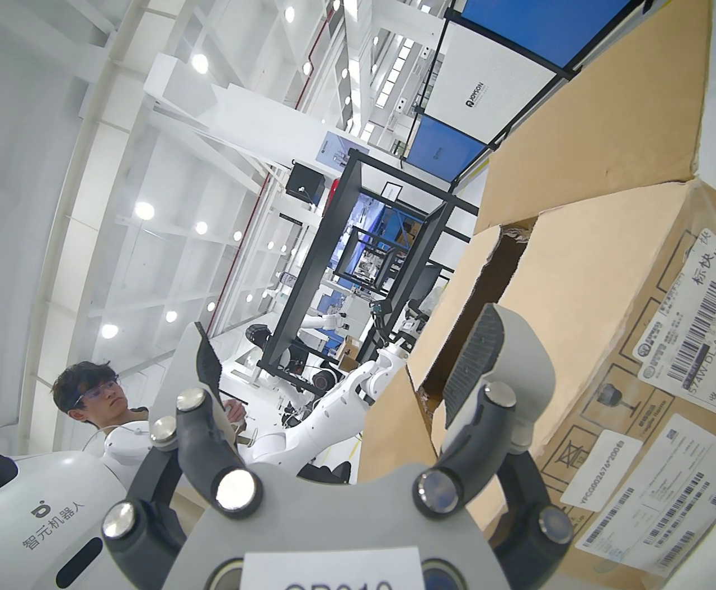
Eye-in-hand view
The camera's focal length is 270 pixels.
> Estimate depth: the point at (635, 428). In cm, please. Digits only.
14.0
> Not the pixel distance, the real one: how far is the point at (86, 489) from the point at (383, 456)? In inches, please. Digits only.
16.3
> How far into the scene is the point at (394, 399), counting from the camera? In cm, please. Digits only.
38.8
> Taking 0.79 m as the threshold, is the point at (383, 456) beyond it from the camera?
no
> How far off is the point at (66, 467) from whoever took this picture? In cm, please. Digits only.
36.9
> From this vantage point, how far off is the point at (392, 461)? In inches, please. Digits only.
11.6
